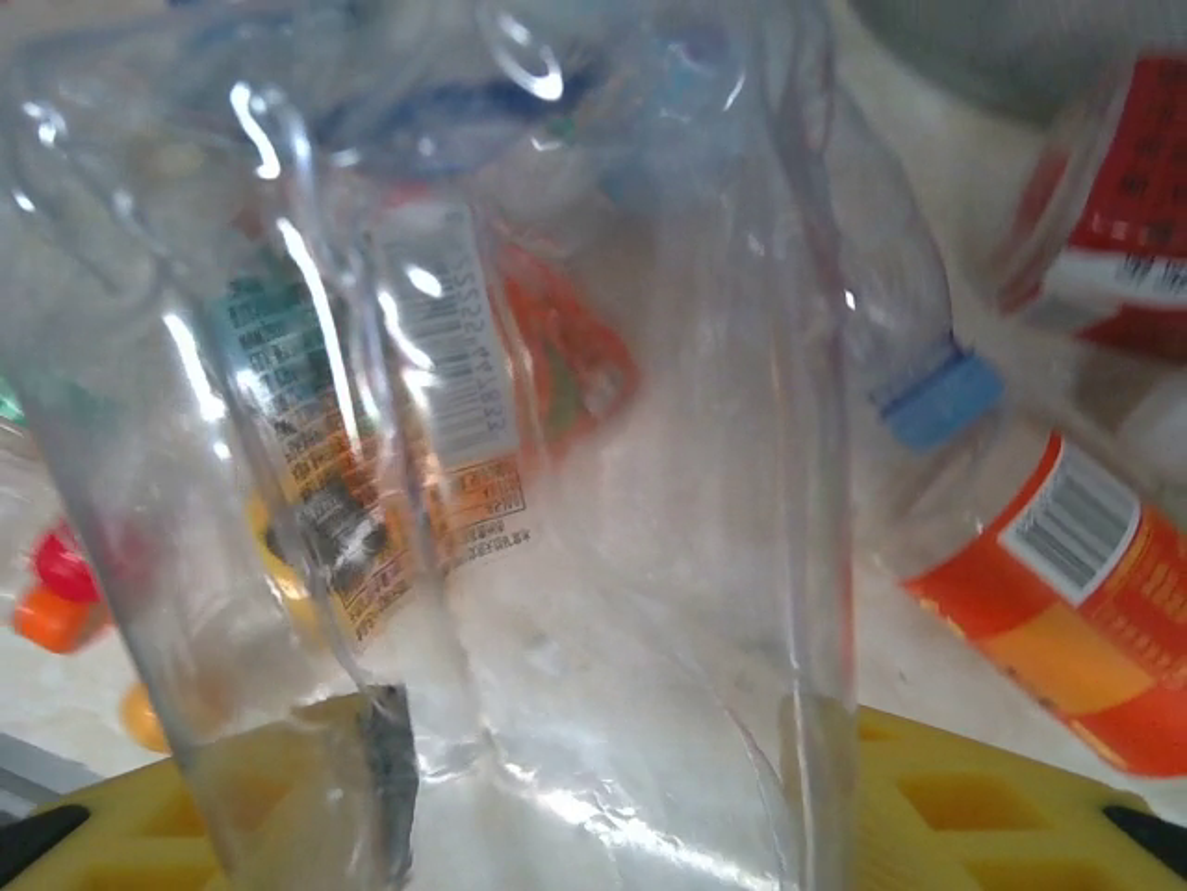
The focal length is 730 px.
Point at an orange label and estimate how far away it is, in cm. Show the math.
Pixel: (1069, 589)
Edges: (1033, 692), (1173, 526)
Size in the image = √((1173 − 1033)² + (692 − 526)²) = 217 px
Actual size ≈ 5.2 cm
Depth = focal length × actual size / size in the image = 730 × 5.2 / 217 = 17.5 cm
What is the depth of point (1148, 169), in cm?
17.1
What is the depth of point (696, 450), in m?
0.254
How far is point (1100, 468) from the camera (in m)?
0.172
